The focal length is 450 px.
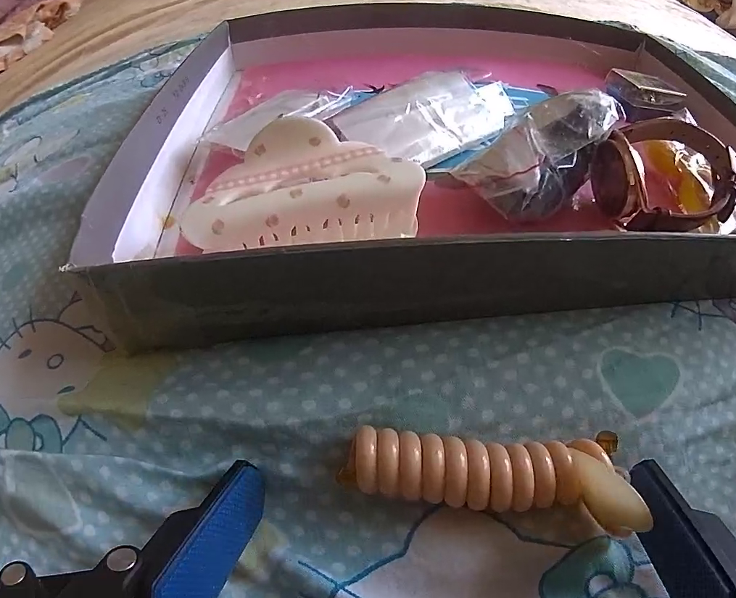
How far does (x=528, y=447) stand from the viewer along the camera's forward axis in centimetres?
10.2

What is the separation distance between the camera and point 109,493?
99 millimetres

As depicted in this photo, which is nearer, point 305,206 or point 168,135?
point 305,206

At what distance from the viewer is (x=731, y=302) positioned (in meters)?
0.133

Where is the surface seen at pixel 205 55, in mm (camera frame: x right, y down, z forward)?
(-98, -141, 219)

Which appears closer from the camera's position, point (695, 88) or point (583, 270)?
point (583, 270)

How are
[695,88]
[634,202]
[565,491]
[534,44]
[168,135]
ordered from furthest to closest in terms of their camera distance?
[534,44], [695,88], [168,135], [634,202], [565,491]

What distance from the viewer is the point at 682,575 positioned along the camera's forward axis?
0.060 metres

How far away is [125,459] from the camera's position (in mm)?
105

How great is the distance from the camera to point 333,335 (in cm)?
12.9

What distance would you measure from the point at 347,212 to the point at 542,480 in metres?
0.091

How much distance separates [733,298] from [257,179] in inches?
7.17

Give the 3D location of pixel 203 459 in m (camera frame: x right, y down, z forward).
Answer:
(-0.044, 0.040, 0.106)

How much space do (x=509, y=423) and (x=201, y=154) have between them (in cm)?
18.1

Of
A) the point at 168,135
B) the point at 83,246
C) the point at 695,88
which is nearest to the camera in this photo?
the point at 83,246

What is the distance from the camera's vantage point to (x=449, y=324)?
0.130m

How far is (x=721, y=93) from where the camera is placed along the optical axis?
188 millimetres

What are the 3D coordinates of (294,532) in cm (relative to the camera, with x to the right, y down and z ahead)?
(-2.0, 5.5, 9.6)

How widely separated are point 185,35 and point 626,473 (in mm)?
451

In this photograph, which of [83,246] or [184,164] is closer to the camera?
[83,246]

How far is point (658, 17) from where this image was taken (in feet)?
1.524

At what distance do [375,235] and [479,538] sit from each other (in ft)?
0.294

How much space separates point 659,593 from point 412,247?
11.3cm
